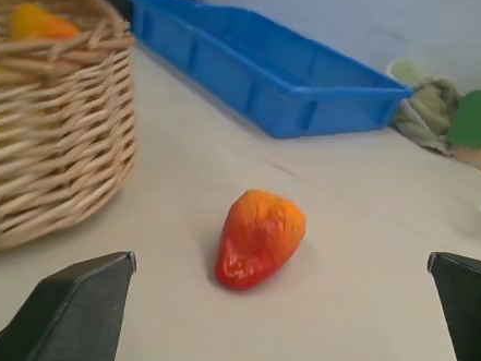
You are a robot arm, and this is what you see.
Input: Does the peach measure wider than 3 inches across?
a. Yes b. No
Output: b.
